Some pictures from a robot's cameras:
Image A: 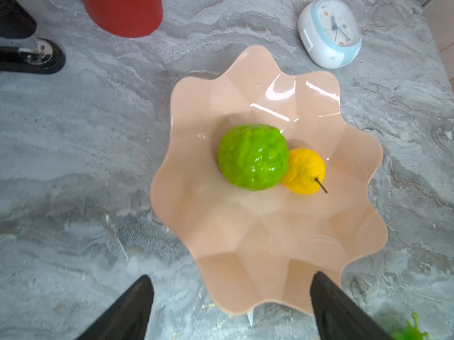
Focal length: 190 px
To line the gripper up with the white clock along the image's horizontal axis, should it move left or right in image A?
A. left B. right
B

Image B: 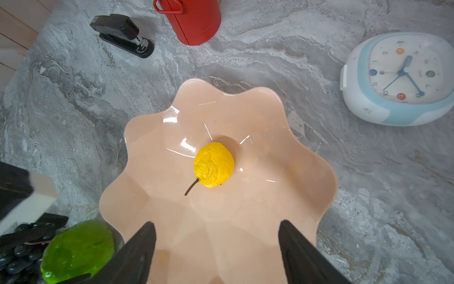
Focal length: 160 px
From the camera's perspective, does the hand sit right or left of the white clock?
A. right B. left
B

